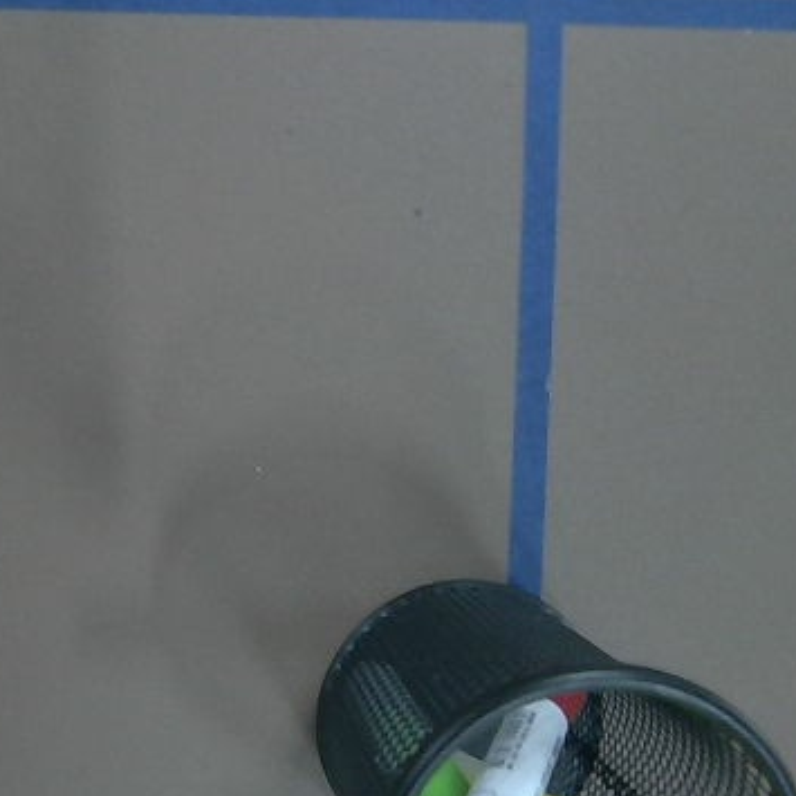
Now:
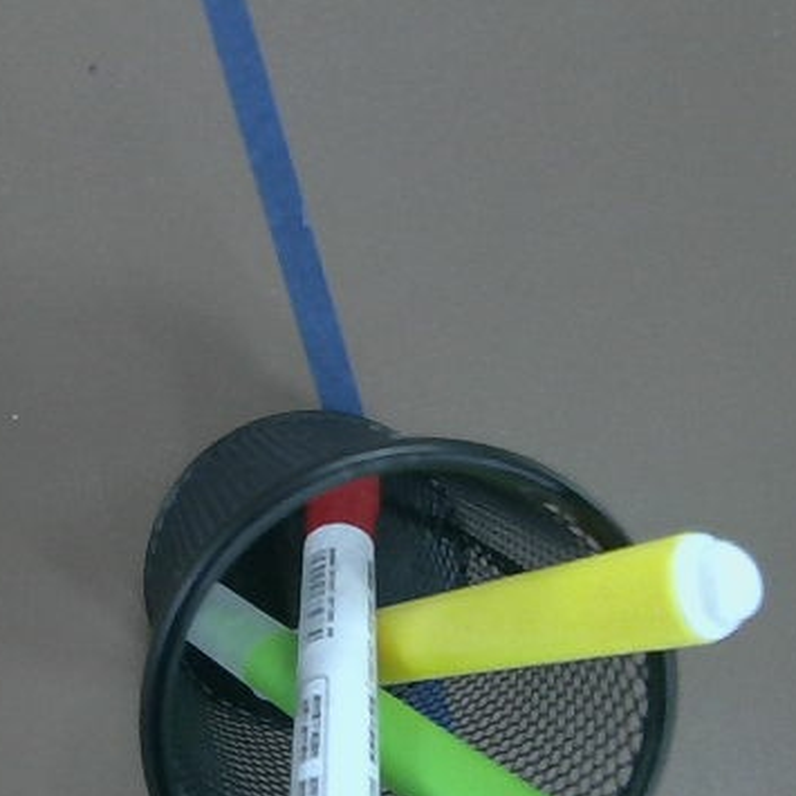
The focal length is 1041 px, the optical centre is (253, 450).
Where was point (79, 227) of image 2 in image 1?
[362, 336]
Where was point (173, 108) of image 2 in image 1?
[471, 265]
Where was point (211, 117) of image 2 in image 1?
[499, 282]
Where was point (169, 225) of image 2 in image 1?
[434, 357]
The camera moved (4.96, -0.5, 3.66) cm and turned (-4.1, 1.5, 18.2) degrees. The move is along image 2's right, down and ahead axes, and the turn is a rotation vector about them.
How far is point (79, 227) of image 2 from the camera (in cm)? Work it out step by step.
In image 1: (362, 336)
Lens distortion: small
Corrected for the turn = (362, 336) rotated by (4.1, -1.5, -18.2) degrees = (283, 237)
Shift in x = 283 − 79 = 204 px
Pixels from centre = 283 − 253 = 30 px
Depth = (focal length × move right − pixels from centre × move ahead) / shift = (1041 × 4.96 − 30 × 3.66) / 204 = (5163.36 − 109.8) / 204 = 5053.56 / 204 = 24.8 cm
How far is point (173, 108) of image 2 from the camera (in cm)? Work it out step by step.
In image 1: (471, 265)
Lens distortion: small
Corrected for the turn = (471, 265) rotated by (4.1, -1.5, -18.2) degrees = (365, 133)
Shift in x = 365 − 173 = 192 px
Pixels from centre = 365 − 253 = 112 px
Depth = (focal length × move right − pixels from centre × move ahead) / shift = (1041 × 4.96 − 112 × 3.66) / 192 = (5163.36 − 409.92) / 192 = 4753.44 / 192 = 24.8 cm
